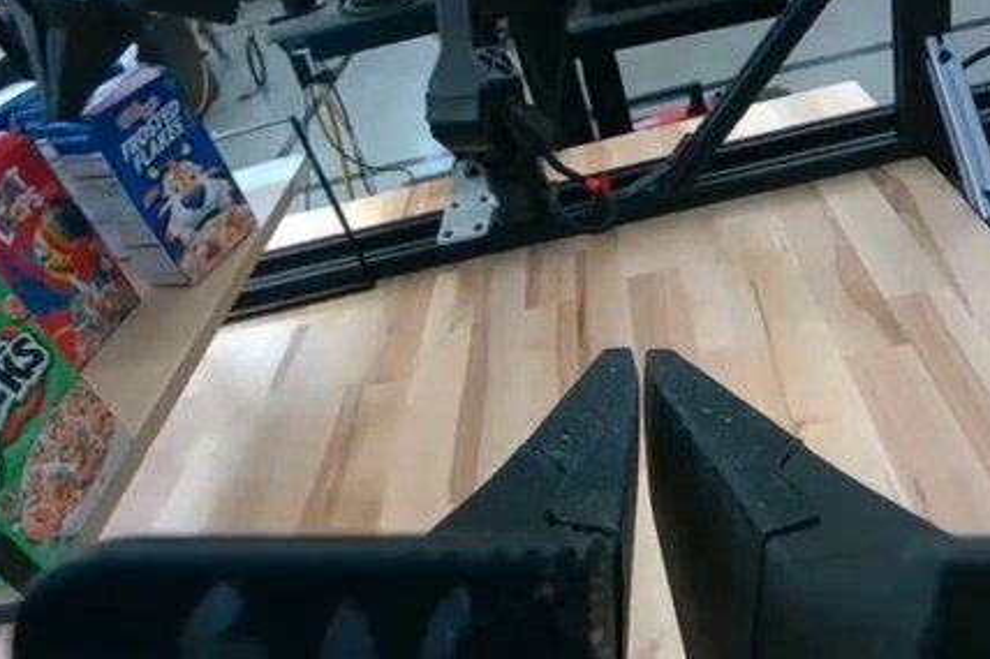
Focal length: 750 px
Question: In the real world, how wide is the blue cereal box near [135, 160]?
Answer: Around 0.088 metres.

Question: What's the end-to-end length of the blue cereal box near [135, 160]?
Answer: Around 0.126 metres.

